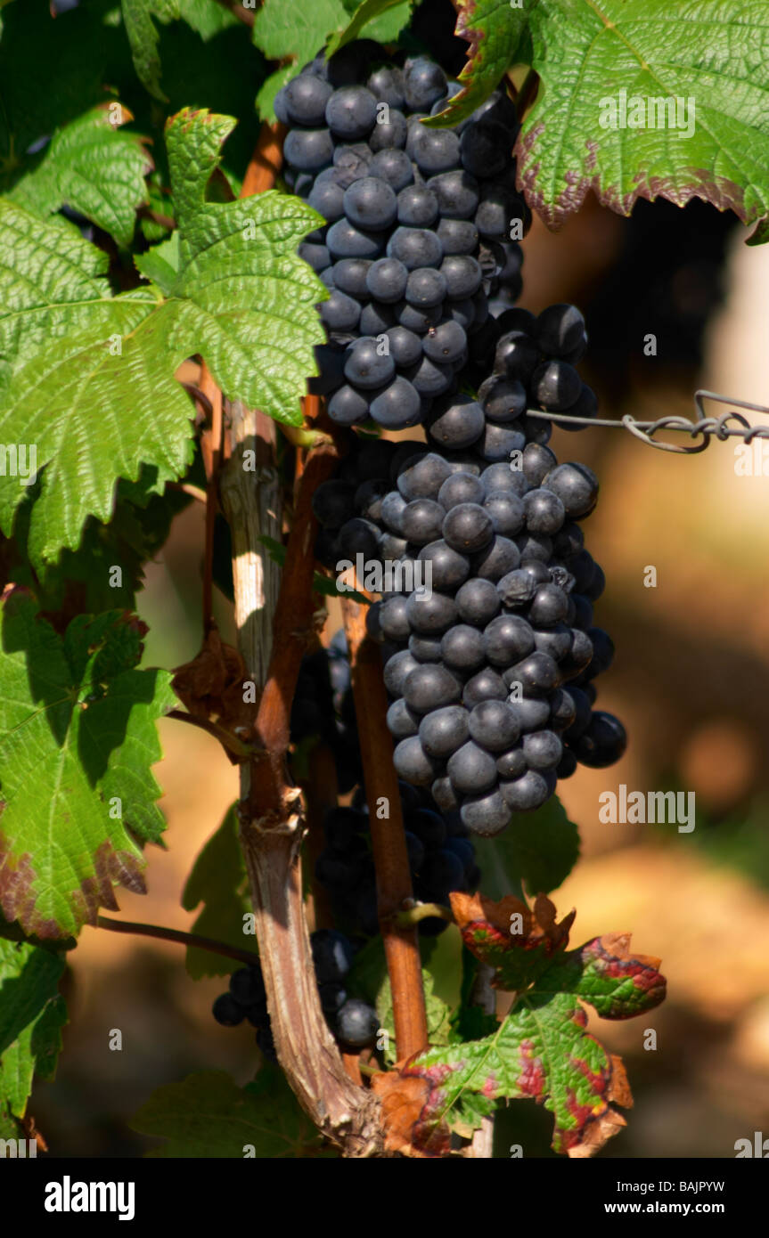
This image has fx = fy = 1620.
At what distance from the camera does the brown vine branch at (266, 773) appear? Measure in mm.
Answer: 470
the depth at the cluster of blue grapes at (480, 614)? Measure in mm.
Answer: 437
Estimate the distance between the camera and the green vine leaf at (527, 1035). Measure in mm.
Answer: 480
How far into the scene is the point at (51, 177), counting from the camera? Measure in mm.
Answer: 481
